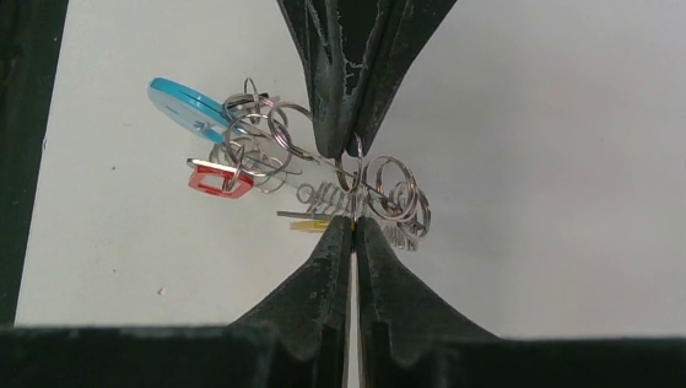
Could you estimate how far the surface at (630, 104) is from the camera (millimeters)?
455mm

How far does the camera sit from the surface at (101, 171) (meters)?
0.294m

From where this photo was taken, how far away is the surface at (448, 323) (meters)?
0.079m

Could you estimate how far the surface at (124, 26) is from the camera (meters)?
0.301m

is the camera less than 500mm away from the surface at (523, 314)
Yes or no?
yes

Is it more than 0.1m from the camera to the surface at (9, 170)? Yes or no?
yes

